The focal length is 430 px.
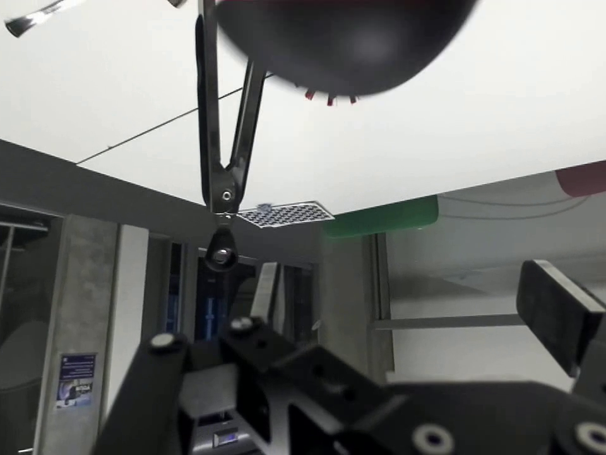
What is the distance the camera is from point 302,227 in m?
4.53

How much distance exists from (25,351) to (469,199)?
12.008ft

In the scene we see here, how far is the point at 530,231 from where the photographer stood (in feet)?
6.13

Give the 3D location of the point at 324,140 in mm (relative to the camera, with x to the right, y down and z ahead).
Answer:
(47, -190, 944)

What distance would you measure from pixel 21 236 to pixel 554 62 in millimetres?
5106

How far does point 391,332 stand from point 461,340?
1.192ft

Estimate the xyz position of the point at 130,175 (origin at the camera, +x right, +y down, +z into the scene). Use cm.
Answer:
(-44.5, -13.5, 113.7)

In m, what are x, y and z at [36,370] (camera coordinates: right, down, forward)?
(-2.213, 1.187, 3.679)

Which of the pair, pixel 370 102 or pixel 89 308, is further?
pixel 89 308

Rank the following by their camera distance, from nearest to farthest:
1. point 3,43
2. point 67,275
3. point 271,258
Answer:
point 3,43 < point 67,275 < point 271,258

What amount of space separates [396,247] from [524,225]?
64.0cm

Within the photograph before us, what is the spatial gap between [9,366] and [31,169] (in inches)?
66.69

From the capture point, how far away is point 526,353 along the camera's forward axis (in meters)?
1.82

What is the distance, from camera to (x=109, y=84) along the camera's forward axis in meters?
0.74

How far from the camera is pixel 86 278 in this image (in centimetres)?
400.2

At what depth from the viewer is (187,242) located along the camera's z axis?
204.34 inches

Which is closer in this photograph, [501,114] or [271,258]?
[501,114]

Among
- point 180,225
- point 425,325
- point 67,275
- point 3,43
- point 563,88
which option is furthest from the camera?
point 180,225

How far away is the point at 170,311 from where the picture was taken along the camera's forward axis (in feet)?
16.91

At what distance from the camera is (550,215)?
181.0cm

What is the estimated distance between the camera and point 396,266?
2274mm

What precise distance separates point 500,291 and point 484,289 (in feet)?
0.23
